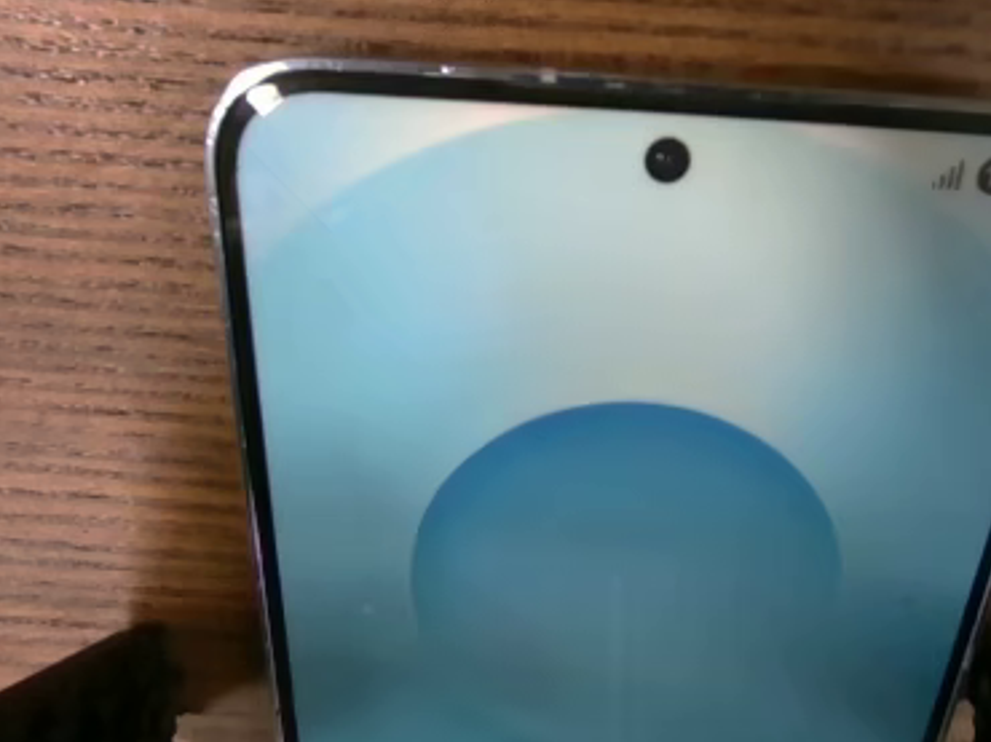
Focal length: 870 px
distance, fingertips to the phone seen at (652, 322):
44 mm
